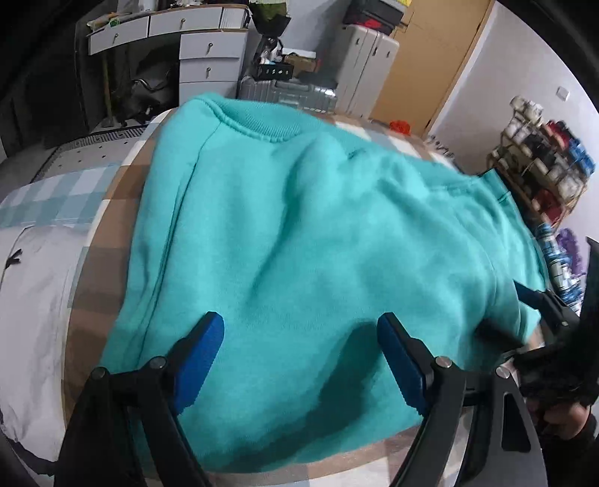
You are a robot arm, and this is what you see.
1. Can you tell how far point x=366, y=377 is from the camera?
10.5 cm
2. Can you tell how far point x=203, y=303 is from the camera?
10.6 cm
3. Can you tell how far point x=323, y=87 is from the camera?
82.3 cm
